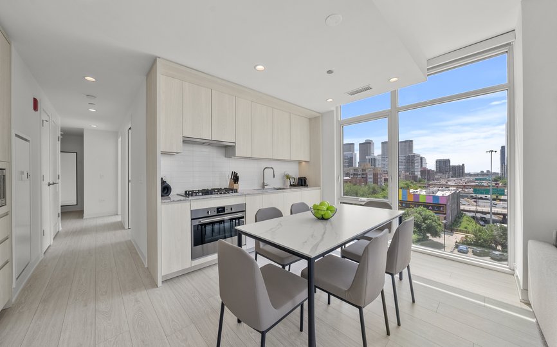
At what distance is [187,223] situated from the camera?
8.43 ft

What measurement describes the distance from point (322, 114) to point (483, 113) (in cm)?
248

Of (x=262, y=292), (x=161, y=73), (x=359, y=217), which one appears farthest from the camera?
(x=161, y=73)

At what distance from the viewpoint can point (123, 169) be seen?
5254 millimetres

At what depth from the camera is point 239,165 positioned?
12.4ft

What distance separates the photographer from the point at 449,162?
10.0 feet

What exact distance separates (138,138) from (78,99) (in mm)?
1510

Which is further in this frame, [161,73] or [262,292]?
[161,73]

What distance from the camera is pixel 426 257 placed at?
307cm

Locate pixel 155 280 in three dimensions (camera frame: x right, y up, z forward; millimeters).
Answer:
(-1404, -1217, 2434)

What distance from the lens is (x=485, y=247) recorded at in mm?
2785

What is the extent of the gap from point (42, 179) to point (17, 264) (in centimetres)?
138

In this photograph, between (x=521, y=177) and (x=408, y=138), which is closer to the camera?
(x=521, y=177)

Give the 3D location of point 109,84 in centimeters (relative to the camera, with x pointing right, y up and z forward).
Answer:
(-238, 125, 300)

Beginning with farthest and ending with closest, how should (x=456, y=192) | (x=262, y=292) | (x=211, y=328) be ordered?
(x=456, y=192) > (x=211, y=328) > (x=262, y=292)

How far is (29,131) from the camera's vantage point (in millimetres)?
2551

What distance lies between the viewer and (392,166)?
3.53 meters

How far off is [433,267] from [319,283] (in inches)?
85.1

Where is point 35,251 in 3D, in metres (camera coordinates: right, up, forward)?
(-3.17, -1.02, 2.79)

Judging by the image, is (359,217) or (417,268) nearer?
(359,217)

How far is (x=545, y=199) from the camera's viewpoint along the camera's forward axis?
6.21ft

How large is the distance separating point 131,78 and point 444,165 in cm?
451

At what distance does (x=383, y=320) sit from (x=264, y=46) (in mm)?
2729
